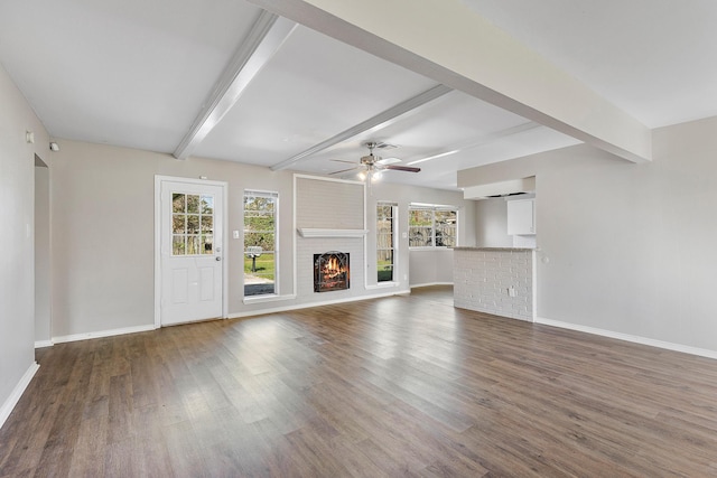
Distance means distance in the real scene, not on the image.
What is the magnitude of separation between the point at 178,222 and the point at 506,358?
186 inches

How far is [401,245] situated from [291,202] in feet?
9.32

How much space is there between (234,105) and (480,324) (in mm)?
4239

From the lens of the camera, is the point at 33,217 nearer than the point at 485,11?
No

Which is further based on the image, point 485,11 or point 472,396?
point 472,396

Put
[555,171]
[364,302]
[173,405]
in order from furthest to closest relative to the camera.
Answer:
[364,302] > [555,171] > [173,405]

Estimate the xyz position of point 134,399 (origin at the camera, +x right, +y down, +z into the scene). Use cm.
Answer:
(-177, 127, 259)

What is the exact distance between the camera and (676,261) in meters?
3.69

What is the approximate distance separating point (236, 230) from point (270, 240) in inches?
26.6

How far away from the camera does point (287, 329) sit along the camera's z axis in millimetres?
4570

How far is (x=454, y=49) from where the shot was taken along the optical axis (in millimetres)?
1787

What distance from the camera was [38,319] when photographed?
12.8 feet

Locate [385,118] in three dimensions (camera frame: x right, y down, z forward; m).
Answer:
(0.27, -1.20, 3.23)

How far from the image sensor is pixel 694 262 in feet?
11.8

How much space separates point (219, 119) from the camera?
315 cm

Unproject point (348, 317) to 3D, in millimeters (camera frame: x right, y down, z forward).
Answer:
(-153, 1262, 5250)

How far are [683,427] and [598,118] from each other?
97.4 inches

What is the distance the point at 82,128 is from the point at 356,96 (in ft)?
10.6

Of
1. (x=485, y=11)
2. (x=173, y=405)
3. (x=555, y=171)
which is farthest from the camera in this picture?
(x=555, y=171)

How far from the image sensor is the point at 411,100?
2902mm

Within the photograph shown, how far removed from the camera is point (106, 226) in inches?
171

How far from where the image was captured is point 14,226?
2.65 metres

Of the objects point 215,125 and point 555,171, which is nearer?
point 215,125
